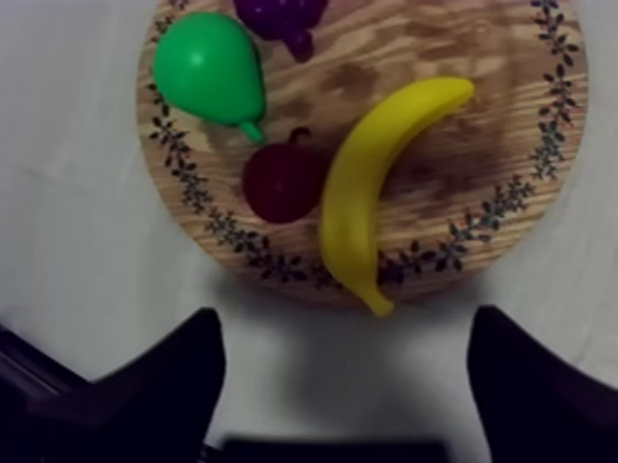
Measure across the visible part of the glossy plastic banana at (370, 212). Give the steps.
Actual size ≈ 12.4 cm
Endpoints: (344, 285), (419, 81)
Apparent size = √((419 - 344)² + (285 - 81)²) = 217 px
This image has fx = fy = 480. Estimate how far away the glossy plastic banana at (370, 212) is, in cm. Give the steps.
Distance from the camera = focal length · actual size / apparent size = 480 · 12.4 / 217 = 27.4 cm
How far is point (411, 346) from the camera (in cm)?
30.3
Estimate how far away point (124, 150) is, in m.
0.317
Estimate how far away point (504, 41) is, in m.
0.289
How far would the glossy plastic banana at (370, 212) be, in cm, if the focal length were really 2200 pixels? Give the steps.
Distance from the camera = focal length · actual size / apparent size = 2200 · 12.4 / 217 = 125.7 cm
